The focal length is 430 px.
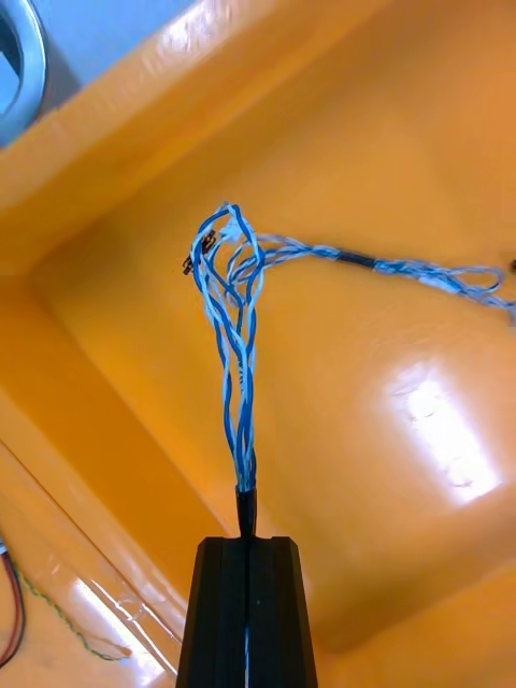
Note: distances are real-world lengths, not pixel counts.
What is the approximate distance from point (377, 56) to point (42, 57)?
0.475 ft

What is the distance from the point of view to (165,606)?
0.600ft

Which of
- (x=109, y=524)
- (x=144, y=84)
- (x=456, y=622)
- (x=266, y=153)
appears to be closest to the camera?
(x=144, y=84)

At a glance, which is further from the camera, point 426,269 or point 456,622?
point 456,622

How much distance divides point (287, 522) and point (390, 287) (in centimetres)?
14.6

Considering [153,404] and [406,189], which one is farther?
[153,404]

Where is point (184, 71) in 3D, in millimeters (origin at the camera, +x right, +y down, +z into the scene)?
(-21, -88, 136)

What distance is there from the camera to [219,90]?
0.168 m

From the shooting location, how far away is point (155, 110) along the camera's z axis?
145mm

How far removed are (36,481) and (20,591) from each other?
140 mm

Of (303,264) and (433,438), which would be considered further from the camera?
(433,438)

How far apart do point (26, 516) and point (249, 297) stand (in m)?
0.138

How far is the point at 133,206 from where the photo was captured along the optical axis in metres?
0.206

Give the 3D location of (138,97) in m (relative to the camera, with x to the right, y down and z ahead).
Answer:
(-0.036, -0.081, 0.138)

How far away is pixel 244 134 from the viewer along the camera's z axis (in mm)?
199

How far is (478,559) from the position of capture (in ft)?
0.833

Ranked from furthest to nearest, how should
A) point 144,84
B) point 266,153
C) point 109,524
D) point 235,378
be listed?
1. point 235,378
2. point 266,153
3. point 109,524
4. point 144,84

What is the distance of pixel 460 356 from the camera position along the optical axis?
0.739ft

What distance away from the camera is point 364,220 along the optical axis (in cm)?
20.9

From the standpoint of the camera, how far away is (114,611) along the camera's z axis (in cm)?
18.4

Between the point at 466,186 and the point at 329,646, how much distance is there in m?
0.285

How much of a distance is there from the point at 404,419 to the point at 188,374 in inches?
4.75

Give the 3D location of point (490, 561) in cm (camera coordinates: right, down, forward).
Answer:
(14.6, 13.2, 25.4)
